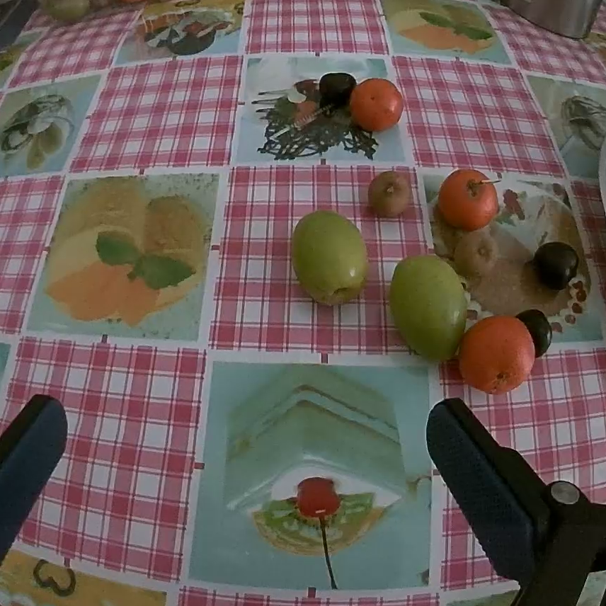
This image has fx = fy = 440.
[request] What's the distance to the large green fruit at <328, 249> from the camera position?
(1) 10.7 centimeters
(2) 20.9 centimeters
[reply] (2)
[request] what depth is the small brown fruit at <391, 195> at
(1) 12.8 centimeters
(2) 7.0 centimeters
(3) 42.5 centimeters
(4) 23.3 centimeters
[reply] (4)
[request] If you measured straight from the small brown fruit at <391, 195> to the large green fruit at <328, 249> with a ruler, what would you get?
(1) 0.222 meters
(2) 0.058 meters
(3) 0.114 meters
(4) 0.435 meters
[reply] (2)
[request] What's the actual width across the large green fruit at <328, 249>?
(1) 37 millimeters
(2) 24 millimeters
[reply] (1)
